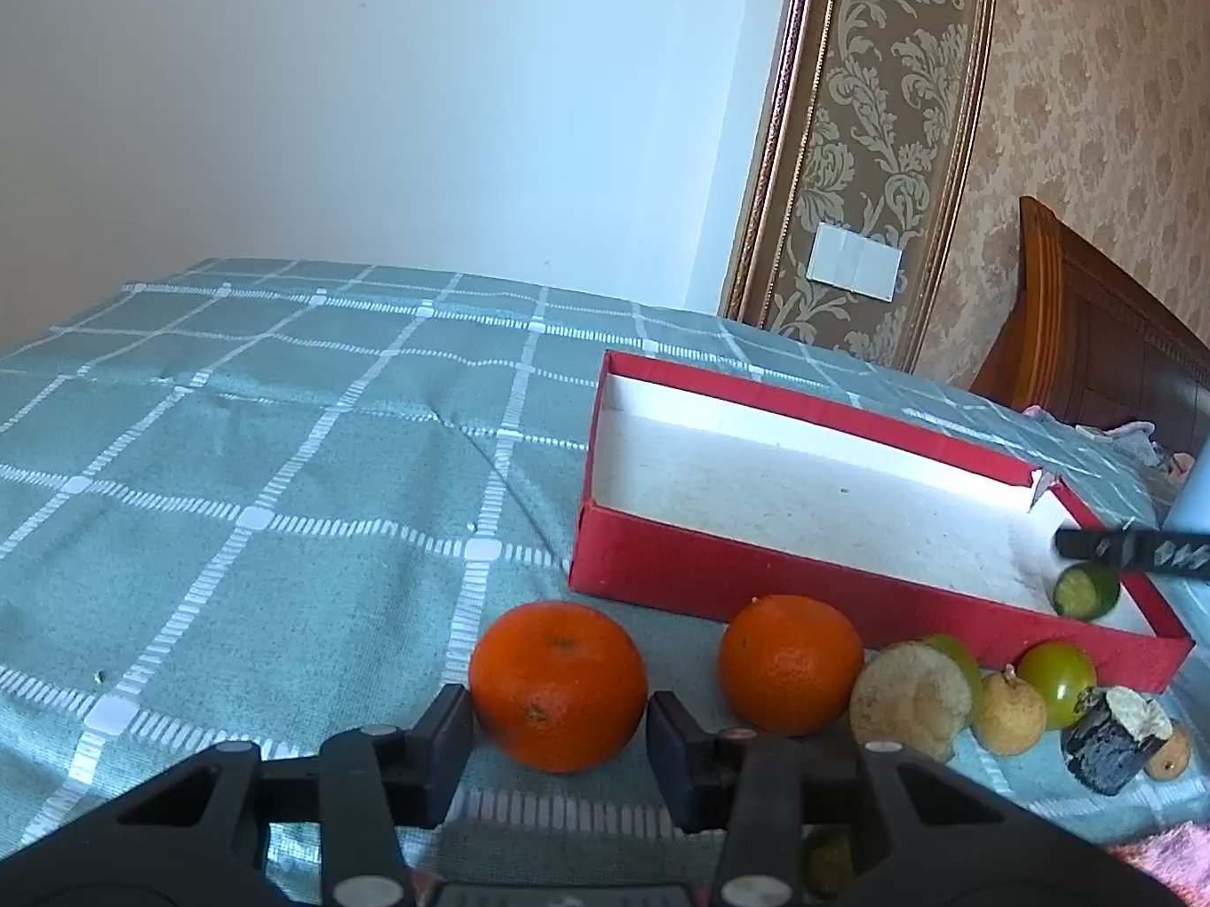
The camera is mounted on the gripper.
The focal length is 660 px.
<question>If the camera pans right, does the green tomato seen at (1058, 684) leave the frame later or earlier than whatever is at the centre right now?
Options: earlier | later</question>
<answer>later</answer>
<question>After the wrist spins the camera half a turn around its viewing axis, where would the orange seen at (556, 684) be relative to the green tomato seen at (1058, 684): left or right?
Options: right | left</question>
<answer>right</answer>
<question>In a mirrored copy of this image, which would be further right, the pale round fruit seen at (911, 697) or the orange seen at (556, 684)?
Options: the orange | the pale round fruit</question>
<answer>the orange</answer>
